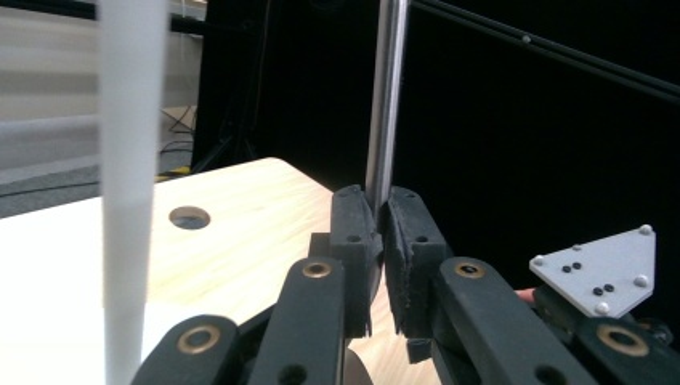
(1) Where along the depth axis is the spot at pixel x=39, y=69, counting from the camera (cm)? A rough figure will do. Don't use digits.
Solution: one hundred sixteen centimetres
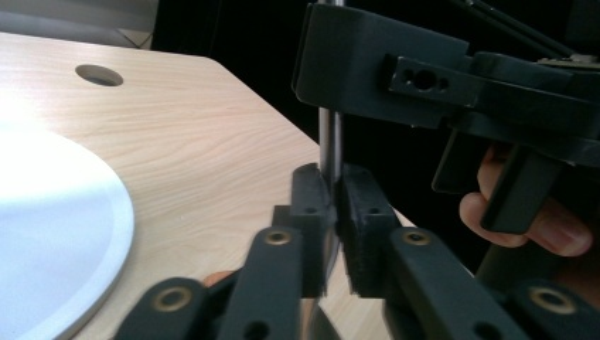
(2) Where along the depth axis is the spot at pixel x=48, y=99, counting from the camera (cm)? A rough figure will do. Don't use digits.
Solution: thirty centimetres
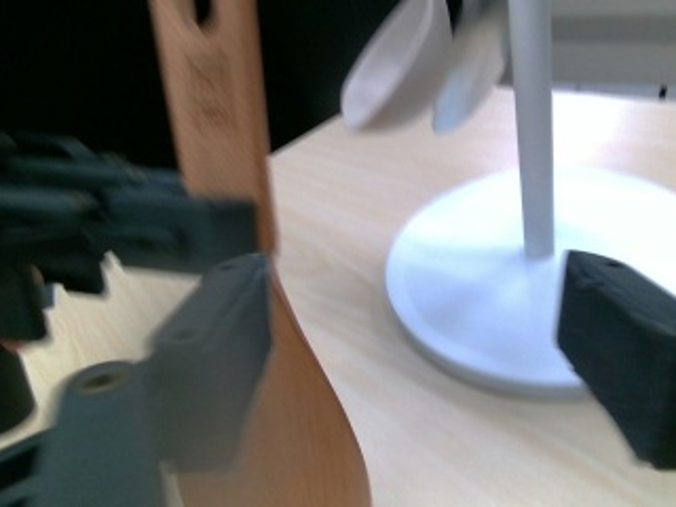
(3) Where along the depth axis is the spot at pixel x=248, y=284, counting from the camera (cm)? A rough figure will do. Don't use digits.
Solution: nine centimetres
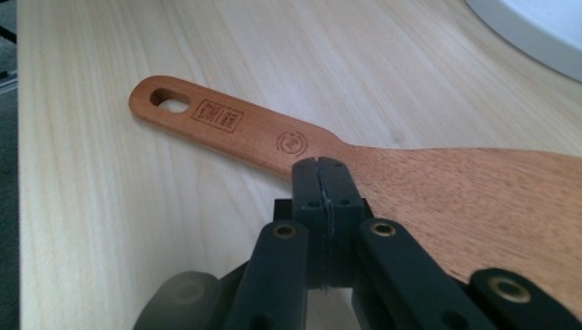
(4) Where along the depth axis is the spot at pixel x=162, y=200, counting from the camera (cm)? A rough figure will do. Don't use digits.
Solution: twelve centimetres
